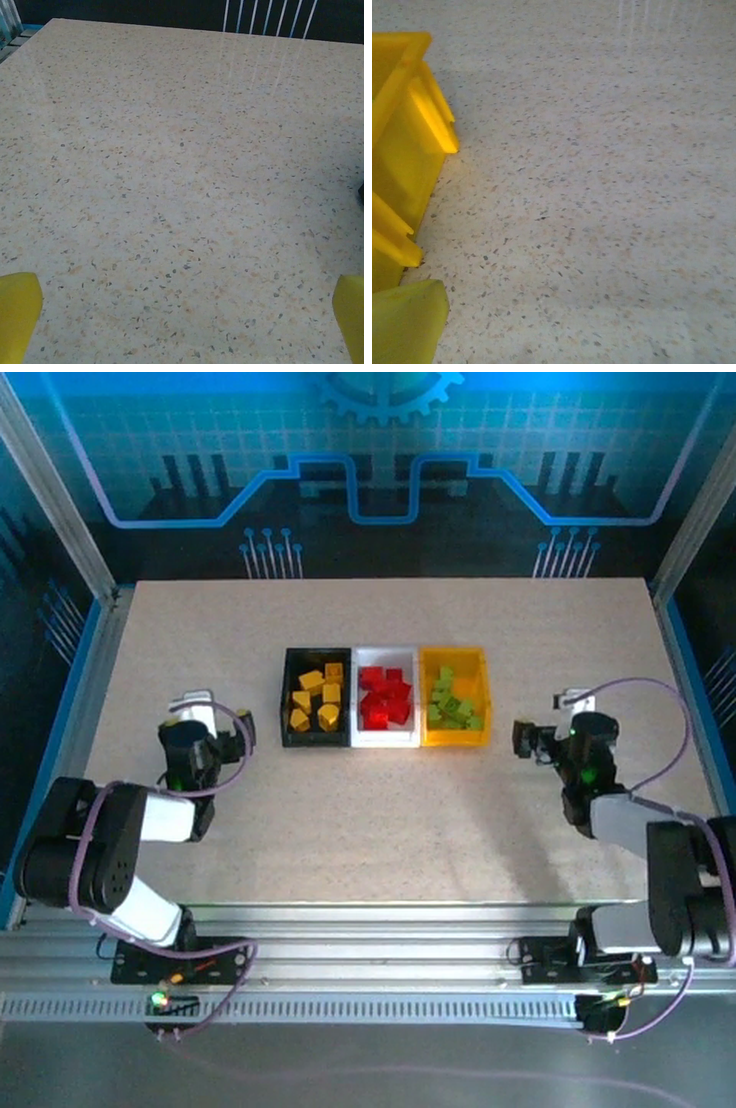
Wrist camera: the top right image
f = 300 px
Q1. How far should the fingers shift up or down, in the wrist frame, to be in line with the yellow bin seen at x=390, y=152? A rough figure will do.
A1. Up by 2 centimeters

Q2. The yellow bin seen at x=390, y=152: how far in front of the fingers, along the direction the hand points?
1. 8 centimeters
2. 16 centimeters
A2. 1

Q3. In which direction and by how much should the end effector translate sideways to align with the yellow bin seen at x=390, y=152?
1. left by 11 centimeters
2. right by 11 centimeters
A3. 1

